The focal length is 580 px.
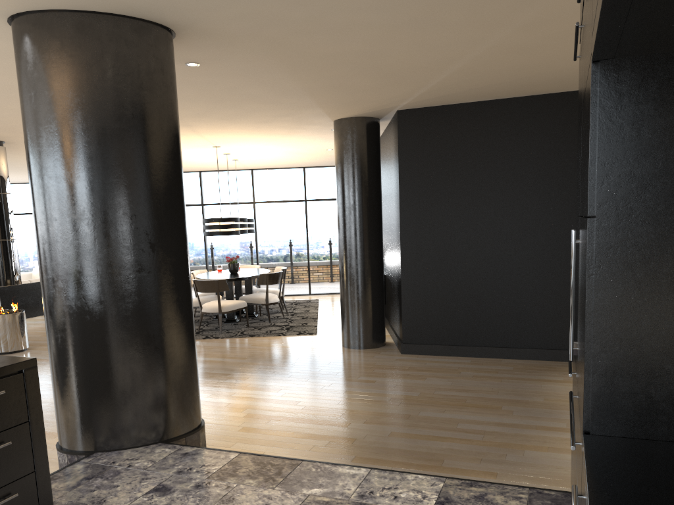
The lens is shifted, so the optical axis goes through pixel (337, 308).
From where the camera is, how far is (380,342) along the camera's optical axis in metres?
7.15

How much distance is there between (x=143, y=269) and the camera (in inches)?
137

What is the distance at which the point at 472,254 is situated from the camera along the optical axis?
6.30 meters

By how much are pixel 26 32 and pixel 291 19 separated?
1465mm

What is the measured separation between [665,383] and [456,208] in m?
5.22

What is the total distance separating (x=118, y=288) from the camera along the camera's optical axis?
3413mm

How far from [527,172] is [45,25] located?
453cm

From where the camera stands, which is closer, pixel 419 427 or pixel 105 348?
pixel 105 348

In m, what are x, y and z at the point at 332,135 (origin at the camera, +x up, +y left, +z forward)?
(2.39, 0.07, 8.06)

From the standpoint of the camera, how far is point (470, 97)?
5866mm

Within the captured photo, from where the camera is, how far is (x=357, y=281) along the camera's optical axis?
6961mm

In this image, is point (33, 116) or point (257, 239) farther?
point (257, 239)

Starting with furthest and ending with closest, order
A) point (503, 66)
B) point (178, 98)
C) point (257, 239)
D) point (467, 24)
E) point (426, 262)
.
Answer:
1. point (257, 239)
2. point (426, 262)
3. point (178, 98)
4. point (503, 66)
5. point (467, 24)

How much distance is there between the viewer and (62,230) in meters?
3.32

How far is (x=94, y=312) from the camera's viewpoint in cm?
339

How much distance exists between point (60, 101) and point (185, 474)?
216cm

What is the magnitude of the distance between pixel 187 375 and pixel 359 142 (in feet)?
13.1

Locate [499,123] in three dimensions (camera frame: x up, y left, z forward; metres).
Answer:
(1.91, -1.68, 6.01)

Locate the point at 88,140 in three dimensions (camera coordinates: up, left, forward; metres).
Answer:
(0.94, 1.40, 3.26)

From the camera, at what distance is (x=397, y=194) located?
6605mm

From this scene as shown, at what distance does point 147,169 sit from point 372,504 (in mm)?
2275

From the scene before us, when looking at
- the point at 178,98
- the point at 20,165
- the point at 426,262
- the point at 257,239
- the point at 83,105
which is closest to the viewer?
the point at 83,105

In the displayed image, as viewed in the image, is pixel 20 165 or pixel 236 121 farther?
pixel 20 165
